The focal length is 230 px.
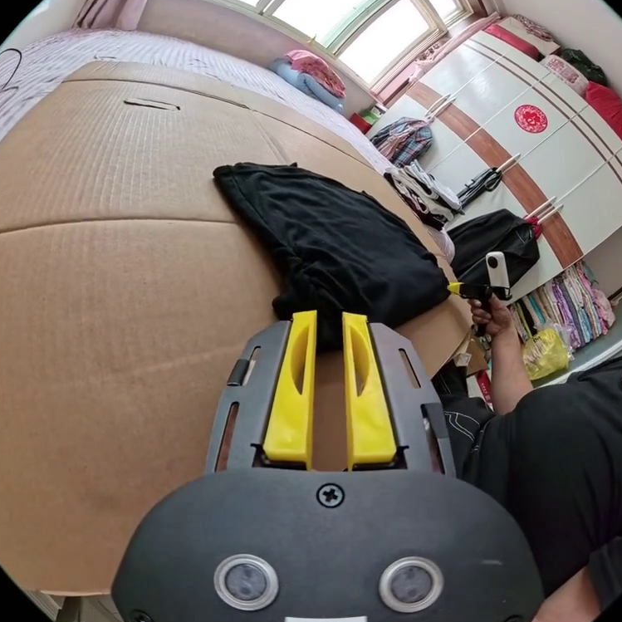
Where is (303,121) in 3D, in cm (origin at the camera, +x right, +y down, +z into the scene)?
(-4.4, -84.9, 85.3)

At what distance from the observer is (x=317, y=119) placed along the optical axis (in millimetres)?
1255

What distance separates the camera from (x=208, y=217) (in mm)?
261

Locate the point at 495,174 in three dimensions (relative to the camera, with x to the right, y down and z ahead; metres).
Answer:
(1.969, -1.487, 1.784)

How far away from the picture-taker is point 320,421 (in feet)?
0.72

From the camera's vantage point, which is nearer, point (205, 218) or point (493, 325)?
point (205, 218)

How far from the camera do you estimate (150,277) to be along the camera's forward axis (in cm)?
18.4

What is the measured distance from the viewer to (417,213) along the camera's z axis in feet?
3.87

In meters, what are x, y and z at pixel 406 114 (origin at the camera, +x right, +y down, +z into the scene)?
(1.267, -2.703, 2.362)

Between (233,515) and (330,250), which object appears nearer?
(233,515)

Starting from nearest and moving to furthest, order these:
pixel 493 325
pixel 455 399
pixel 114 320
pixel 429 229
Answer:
1. pixel 114 320
2. pixel 455 399
3. pixel 493 325
4. pixel 429 229

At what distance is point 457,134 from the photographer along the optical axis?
1985 mm

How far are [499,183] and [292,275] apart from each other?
2887mm

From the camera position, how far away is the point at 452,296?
0.70 metres

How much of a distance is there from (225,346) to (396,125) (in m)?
3.44

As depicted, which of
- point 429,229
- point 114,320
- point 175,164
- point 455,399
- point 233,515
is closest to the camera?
point 233,515

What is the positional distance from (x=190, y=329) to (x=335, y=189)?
1.580 feet

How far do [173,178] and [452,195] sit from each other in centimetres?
156.6

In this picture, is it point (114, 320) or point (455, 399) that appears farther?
point (455, 399)

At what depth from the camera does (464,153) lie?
200.0 cm

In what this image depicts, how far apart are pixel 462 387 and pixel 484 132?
3.04 metres

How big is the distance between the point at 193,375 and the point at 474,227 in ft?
8.95

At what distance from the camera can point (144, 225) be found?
0.20 meters
